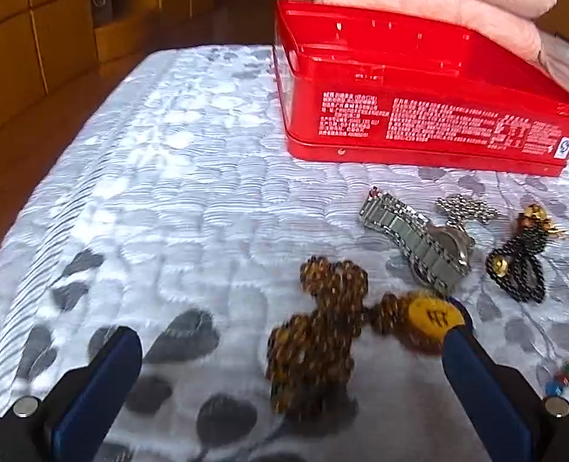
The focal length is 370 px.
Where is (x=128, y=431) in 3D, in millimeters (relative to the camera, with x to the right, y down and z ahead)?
(-56, 71, 108)

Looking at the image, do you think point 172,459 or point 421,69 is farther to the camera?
point 421,69

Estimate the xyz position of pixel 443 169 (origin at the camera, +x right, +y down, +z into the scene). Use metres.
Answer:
(0.112, -0.044, 0.241)

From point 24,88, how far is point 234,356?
1584 mm

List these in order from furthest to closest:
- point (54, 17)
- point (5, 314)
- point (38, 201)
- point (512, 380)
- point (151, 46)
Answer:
point (151, 46)
point (54, 17)
point (38, 201)
point (5, 314)
point (512, 380)

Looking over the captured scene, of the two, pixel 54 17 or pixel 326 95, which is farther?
pixel 54 17

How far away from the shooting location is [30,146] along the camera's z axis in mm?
1088

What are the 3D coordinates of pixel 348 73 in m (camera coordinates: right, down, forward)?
(0.035, -0.088, 0.190)

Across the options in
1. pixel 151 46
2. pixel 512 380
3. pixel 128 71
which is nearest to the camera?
pixel 512 380

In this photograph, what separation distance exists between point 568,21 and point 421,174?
3.693 metres

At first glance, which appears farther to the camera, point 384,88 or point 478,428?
point 384,88

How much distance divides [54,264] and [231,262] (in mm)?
91

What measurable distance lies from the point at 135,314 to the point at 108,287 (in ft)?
0.069

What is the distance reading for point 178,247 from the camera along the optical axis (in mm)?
173

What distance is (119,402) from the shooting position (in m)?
0.087

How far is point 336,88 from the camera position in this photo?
0.197m

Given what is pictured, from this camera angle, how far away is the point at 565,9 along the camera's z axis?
2.145 metres

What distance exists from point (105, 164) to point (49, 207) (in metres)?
0.049

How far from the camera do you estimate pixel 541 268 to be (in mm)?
162

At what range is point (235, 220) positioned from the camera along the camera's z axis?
19.0 cm

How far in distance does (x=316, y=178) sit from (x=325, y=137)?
0.085 ft

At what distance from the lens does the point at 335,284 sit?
154 millimetres

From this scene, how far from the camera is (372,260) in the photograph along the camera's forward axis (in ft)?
0.575
